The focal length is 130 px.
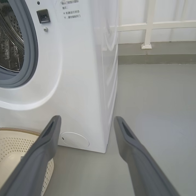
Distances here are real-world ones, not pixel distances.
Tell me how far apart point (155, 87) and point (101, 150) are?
1.629 feet

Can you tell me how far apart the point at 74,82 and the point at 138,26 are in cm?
84.2

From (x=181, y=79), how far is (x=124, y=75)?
32.3 cm

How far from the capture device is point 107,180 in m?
0.435

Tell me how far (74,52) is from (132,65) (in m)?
0.801

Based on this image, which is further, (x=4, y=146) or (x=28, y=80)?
(x=4, y=146)

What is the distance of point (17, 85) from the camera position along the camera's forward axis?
37.3 centimetres

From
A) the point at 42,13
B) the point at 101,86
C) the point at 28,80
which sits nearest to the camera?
the point at 42,13

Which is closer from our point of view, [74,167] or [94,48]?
[94,48]

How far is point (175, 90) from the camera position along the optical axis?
74.9 centimetres

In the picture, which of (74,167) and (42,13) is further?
(74,167)

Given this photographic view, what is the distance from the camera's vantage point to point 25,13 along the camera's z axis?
23.7 cm

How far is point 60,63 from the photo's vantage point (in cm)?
28.5

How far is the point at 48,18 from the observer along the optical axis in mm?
236

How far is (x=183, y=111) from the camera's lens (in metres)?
0.635

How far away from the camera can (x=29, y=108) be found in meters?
0.404

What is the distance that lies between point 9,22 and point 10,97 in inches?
14.99

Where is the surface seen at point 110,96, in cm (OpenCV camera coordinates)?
(4.5, -0.3, 48.6)

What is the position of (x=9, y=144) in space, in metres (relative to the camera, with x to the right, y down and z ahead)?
(-0.367, 0.197, 0.514)

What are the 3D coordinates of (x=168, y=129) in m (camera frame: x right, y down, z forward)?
(0.287, 0.127, 0.570)

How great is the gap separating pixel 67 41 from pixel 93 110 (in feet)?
0.599

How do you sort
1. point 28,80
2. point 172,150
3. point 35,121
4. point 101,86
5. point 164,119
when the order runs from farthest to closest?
point 164,119 > point 172,150 > point 35,121 > point 28,80 > point 101,86

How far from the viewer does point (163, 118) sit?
61.4cm
